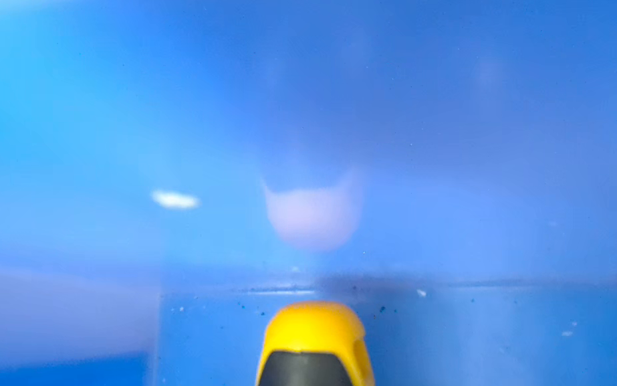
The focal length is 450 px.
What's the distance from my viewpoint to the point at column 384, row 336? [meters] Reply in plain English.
Close to 0.117 m.
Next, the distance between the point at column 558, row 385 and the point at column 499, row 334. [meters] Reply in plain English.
approx 0.017 m
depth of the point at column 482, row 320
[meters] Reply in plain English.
About 0.113 m.
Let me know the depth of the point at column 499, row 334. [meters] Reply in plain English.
Roughly 0.112 m from the viewpoint.
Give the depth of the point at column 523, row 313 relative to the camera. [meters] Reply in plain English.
The depth is 0.112 m.
